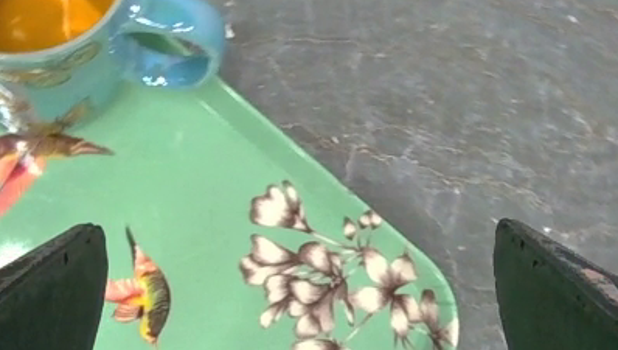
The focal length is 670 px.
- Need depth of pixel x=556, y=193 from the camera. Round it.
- It's 42 centimeters away.
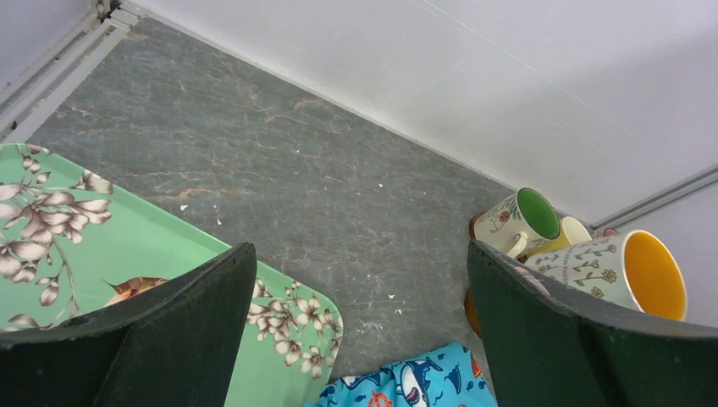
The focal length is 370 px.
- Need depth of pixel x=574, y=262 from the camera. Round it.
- It's 34 centimeters away.
